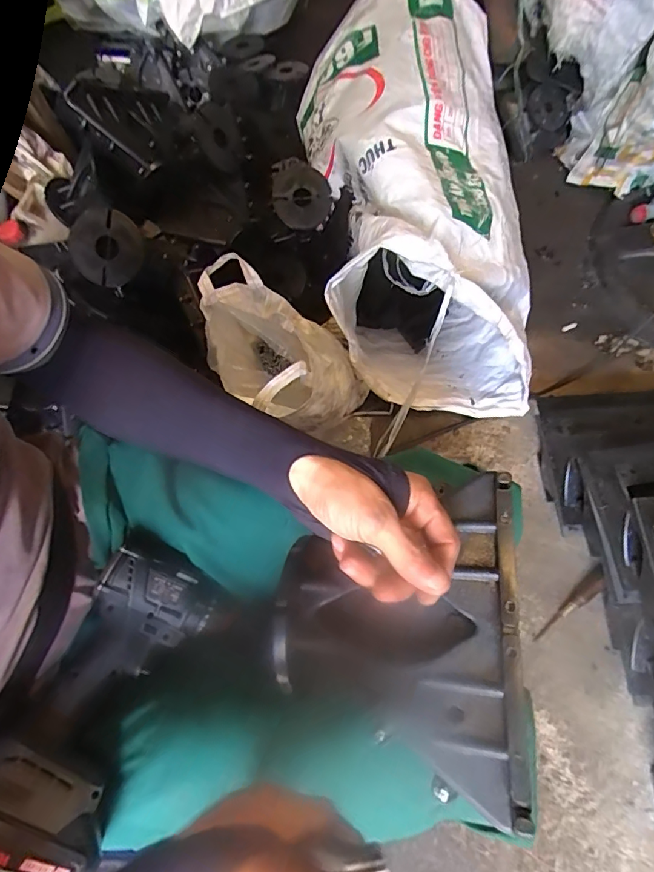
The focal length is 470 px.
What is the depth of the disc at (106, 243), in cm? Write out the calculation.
Opposite edges: (105, 208), (105, 288)
Real span across the line of sight ≈ 13.0 cm
Span in pixels = 288 - 208 = 80 px
Depth = focal length · real span / span in pixels = 470 · 13.0 / 80 = 76.4 cm
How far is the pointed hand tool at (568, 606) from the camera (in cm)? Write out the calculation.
Opposite edges: (602, 565), (534, 641)
Real span across the line of sight ≈ 16.0 cm
Span in pixels = √((602 - 534)² + (641 - 565)²) = 102 px
Depth = focal length · real span / span in pixels = 470 · 16.0 / 102 = 73.7 cm
